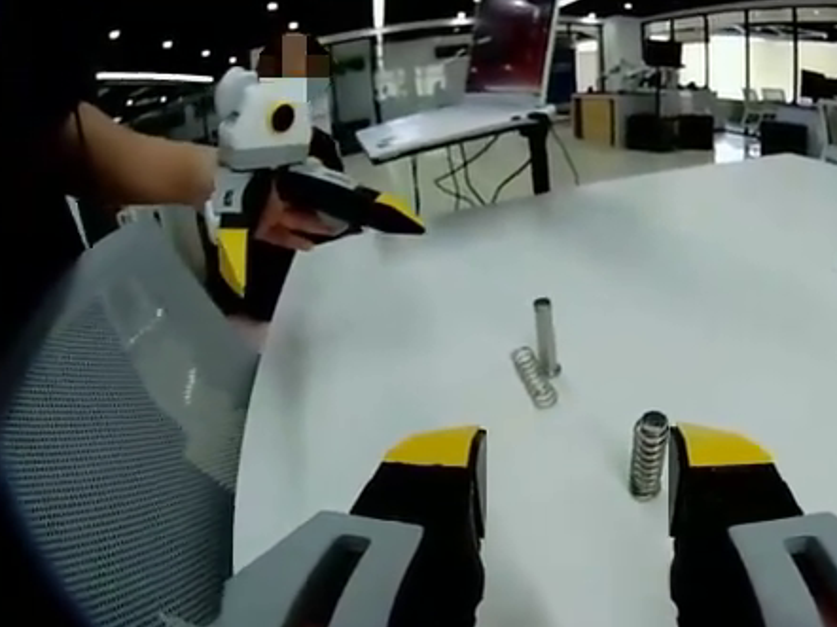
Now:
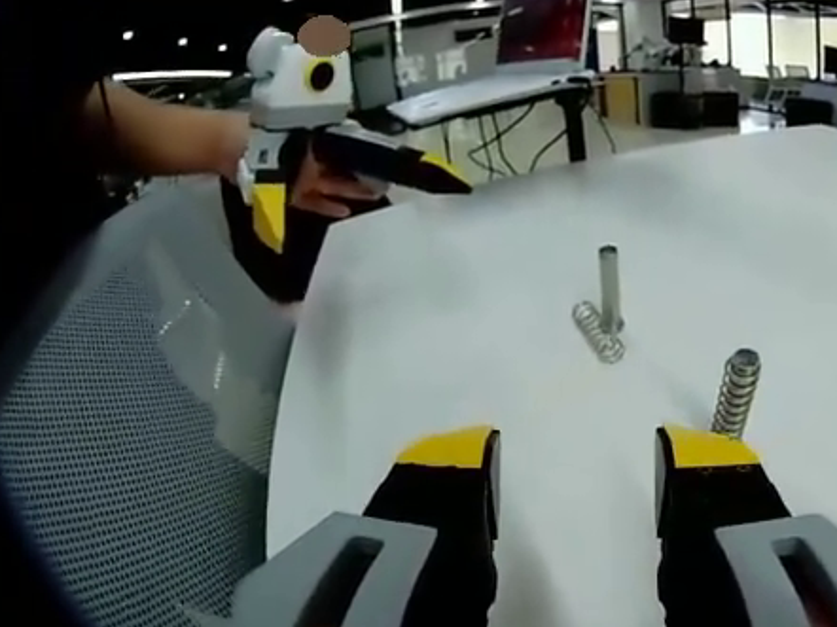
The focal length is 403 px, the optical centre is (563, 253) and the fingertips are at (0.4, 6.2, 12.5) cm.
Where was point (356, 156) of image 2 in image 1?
[317, 195]
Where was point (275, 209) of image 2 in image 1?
[237, 255]
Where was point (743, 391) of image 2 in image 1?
[653, 449]
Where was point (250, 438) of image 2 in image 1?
[220, 459]
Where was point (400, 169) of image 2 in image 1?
[357, 209]
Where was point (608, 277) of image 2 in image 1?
[543, 328]
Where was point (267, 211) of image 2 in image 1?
[231, 256]
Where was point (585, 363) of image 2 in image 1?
[522, 407]
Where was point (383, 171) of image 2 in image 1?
[341, 211]
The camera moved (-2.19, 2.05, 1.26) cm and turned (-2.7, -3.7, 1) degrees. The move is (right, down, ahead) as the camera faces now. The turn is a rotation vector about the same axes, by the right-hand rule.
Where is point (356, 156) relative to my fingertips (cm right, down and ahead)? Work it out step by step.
Same point in image 1: (317, 195)
Lens distortion: too large to triangulate
Depth ~ 26.7 cm
Right of the camera ~ -15.4 cm
Down from the camera ~ -7.3 cm
From the fingertips = (right, down, depth) - fingertips = (-15.4, -7.3, 26.7) - (0.4, 6.2, 12.5) = (-15.8, -13.5, 14.2) cm
If I closed now, would that point be between the fingertips? no
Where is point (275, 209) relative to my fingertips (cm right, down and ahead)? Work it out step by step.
Same point in image 1: (237, 255)
Lens distortion: too large to triangulate
Depth ~ 17.9 cm
Right of the camera ~ -15.8 cm
Down from the camera ~ -2.4 cm
From the fingertips = (right, down, depth) - fingertips = (-15.8, -2.4, 17.9) - (0.4, 6.2, 12.5) = (-16.2, -8.6, 5.4) cm
If I closed now, would that point be between the fingertips? no
